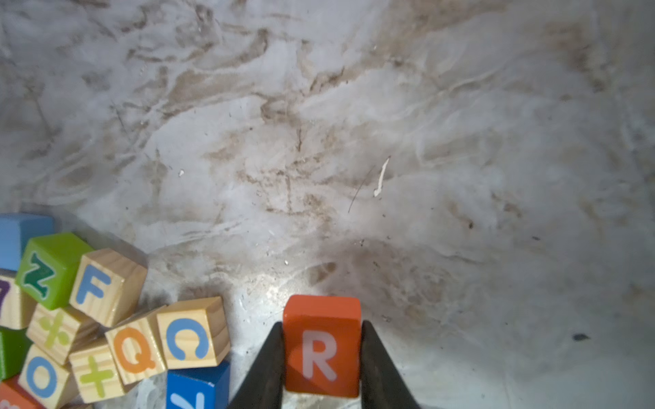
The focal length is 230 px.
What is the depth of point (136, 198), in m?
0.135
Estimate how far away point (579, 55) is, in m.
0.098
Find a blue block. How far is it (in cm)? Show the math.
Position in the image: (199, 387)
Edge pixels: (167, 384), (229, 384)
Span in pixels = 229 - 167 = 62 px
True span ≈ 3.2 cm
Depth = focal length × true span / span in pixels = 230 × 3.2 / 62 = 11.9 cm
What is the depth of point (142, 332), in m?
0.123
